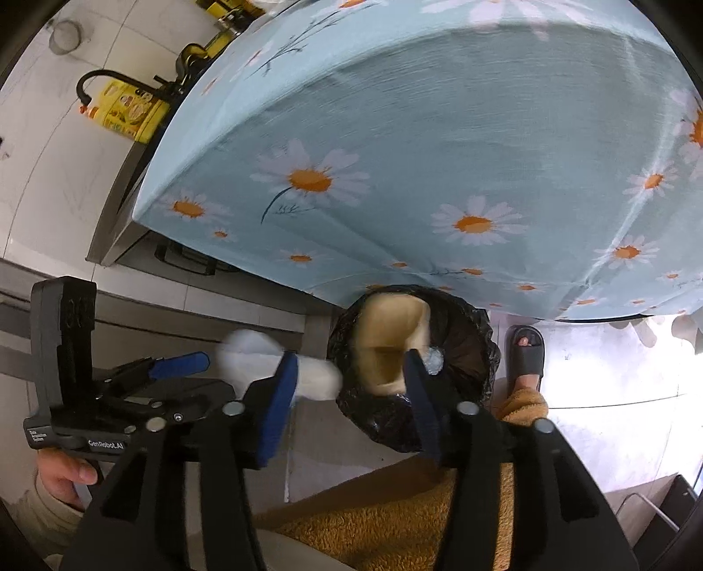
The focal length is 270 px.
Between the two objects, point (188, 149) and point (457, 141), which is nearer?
point (457, 141)

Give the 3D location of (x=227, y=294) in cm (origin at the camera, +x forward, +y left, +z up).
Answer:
(82.2, 39.4, -0.9)

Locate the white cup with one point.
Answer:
(264, 356)

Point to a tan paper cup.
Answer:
(391,338)

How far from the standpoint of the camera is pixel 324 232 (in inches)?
7.93

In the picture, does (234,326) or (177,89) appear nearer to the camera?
(177,89)

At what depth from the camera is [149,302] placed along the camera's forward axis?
0.596 meters

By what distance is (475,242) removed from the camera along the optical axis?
0.556 ft

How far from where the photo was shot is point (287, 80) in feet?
0.232

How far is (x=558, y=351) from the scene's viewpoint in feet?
2.093

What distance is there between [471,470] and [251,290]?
3.012 feet

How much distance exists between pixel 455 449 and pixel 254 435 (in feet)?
0.190

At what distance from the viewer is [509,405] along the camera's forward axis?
21.52 inches

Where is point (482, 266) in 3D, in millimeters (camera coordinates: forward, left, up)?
(212, -116, 22)

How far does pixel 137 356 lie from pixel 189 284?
0.269m

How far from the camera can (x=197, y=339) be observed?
736mm

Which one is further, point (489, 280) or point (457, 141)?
point (489, 280)

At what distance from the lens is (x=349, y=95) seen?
72 millimetres

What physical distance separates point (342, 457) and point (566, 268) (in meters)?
1.018
